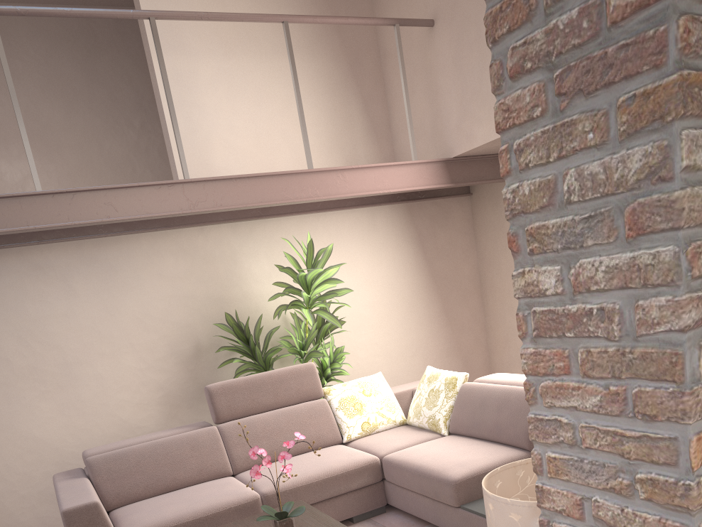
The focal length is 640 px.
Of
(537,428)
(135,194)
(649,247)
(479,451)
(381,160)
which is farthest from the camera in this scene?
(381,160)

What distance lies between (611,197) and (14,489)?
4574 mm

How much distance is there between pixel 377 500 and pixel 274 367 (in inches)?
71.2

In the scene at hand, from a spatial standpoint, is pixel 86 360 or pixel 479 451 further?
pixel 86 360

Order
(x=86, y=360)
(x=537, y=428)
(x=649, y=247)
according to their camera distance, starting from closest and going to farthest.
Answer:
1. (x=649, y=247)
2. (x=537, y=428)
3. (x=86, y=360)

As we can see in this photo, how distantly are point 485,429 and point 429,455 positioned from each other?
0.39 meters

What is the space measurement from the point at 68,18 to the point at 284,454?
5.51 meters

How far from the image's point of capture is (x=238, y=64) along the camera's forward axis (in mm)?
5543

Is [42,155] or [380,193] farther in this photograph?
[42,155]

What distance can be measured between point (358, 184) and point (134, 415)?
238cm

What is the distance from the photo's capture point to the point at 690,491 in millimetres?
995

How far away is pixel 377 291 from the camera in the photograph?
18.9 ft

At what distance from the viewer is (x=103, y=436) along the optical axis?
4.64 meters

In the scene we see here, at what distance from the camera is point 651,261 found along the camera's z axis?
3.44 ft

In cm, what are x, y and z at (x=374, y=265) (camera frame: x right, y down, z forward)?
(20, 2, 579)

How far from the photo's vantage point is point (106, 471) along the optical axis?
12.0ft

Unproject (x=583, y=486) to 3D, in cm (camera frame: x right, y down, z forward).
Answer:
(47, 44, 122)

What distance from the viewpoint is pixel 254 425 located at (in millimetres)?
4110

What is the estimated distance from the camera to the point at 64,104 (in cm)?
659

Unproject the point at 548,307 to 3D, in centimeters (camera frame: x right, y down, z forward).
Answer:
(38, 8, 126)

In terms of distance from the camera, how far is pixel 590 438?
118 cm

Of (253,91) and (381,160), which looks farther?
(381,160)

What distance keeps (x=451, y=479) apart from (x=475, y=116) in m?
2.87
